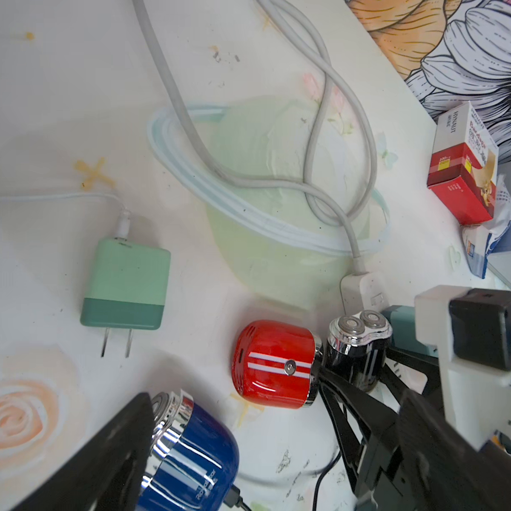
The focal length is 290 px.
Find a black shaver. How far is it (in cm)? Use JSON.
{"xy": [359, 350], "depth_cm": 22.4}
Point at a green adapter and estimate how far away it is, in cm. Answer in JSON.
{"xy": [125, 283], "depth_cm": 16.1}
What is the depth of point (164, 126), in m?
0.210
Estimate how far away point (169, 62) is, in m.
0.218
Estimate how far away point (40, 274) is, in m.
0.161
